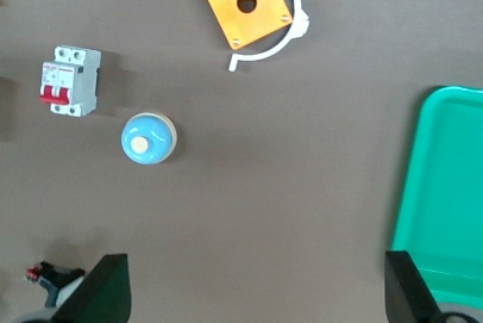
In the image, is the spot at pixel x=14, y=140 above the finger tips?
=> yes
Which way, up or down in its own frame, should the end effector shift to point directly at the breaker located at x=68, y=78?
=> up
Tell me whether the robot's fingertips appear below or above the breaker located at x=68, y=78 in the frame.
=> below
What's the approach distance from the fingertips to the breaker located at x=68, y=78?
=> approximately 34.7 cm
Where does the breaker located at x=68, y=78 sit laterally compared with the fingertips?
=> 22.6 cm to the left
